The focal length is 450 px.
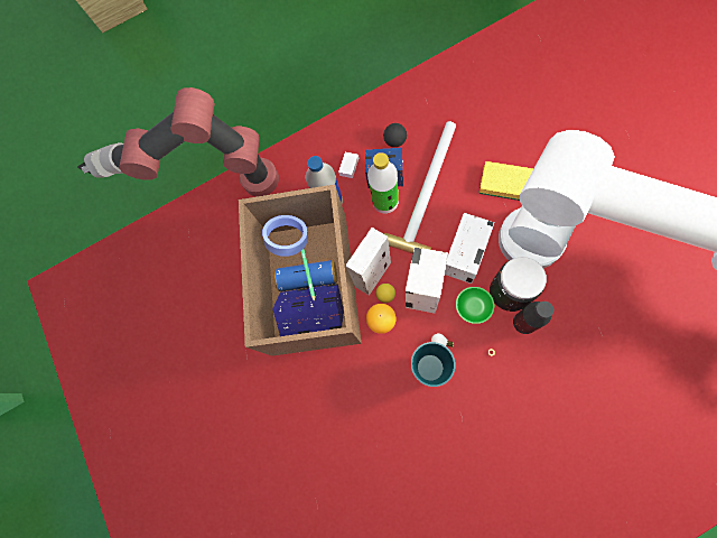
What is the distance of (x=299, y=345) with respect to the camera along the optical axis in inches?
34.89

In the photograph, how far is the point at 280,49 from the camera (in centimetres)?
197.4

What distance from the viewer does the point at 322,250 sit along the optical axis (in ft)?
3.400

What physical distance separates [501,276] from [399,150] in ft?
1.191

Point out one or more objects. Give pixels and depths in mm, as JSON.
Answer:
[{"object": "hammer", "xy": [424, 196], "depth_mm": 1023}, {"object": "bowl", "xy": [475, 305], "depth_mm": 962}, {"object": "box", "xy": [370, 261], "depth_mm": 840}]

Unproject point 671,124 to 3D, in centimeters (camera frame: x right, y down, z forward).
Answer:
(72.8, -33.5, 103.6)

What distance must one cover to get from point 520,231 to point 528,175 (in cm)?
22.1

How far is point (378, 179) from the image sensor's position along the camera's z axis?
909 millimetres

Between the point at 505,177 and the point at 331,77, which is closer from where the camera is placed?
the point at 505,177

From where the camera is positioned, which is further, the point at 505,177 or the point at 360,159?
the point at 360,159

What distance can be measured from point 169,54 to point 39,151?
715mm

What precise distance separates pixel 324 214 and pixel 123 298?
520mm

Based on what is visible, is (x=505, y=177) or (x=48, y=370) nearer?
(x=505, y=177)

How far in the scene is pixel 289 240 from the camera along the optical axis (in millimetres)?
1052

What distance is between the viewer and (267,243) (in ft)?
2.984

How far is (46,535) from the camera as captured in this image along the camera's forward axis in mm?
1501

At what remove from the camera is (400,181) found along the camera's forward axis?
1.037 m

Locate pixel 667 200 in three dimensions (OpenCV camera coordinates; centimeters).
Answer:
(47.7, -10.6, 68.9)
